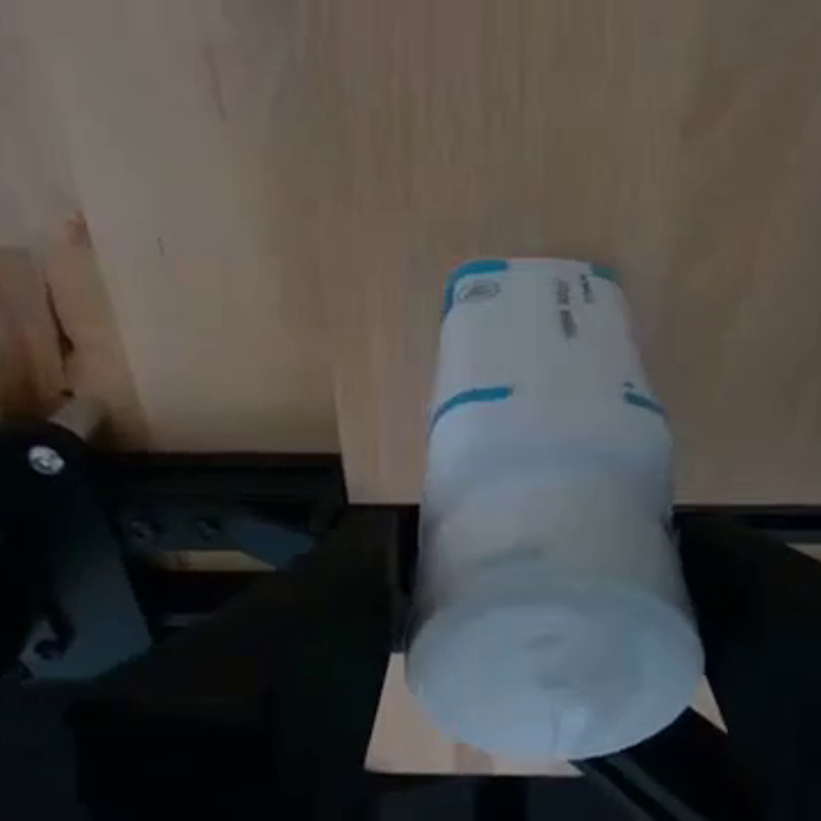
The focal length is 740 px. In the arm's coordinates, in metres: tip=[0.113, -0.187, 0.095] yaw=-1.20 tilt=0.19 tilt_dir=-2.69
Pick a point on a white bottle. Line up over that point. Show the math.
White bottle: at (541, 568)
Where the gripper would land: (550, 546)
Offset right in the picture: about -0.003 m
Offset up in the picture: about 0.012 m, ignoring height (the point only appears below the landing spot because of the viewpoint)
Picture right, in the arm's axes = (cos(yaw), sin(yaw)) = (cos(-1.20), sin(-1.20)) = (0.362, -0.932)
Picture up, in the arm's axes = (-sin(yaw), cos(yaw)) = (0.932, 0.362)
Move = offset right * picture right + offset up * picture up = -0.003 * (0.362, -0.932) + 0.012 * (0.932, 0.362) = (0.010, 0.007) m
New position = tip + move = (0.113, -0.187) + (0.010, 0.007) = (0.123, -0.180) m
Length of the move = sqrt(0.010^2 + 0.007^2) = 0.012 m
Lined up before the move (within 0.02 m)? 0.012 < 0.02, so yes
